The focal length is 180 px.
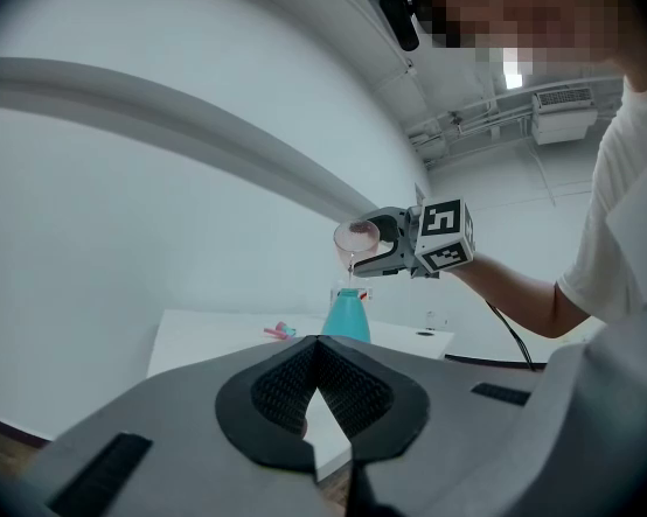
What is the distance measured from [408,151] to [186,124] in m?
2.421

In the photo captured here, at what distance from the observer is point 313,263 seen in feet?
3.118

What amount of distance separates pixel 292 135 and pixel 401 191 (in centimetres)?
125.2

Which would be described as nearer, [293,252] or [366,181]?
[293,252]

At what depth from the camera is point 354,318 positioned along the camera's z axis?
0.229 metres

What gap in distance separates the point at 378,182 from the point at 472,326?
2.275m

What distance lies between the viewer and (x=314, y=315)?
82.3 centimetres

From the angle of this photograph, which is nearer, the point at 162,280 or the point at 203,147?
the point at 162,280

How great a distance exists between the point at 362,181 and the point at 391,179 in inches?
21.91

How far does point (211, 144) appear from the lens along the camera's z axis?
1.934 ft

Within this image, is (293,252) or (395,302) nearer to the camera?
(293,252)

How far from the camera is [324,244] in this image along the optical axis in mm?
1013

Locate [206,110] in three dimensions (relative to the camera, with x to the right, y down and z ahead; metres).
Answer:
(-0.443, -0.566, 0.463)

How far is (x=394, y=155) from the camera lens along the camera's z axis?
158.4 cm

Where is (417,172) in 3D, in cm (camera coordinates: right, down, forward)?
(133.3, -120.3, 216.9)

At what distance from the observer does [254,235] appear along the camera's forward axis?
2.377 ft

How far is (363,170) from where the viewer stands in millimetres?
1108

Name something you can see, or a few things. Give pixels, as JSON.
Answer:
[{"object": "plain white wall", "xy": [116, 208]}]
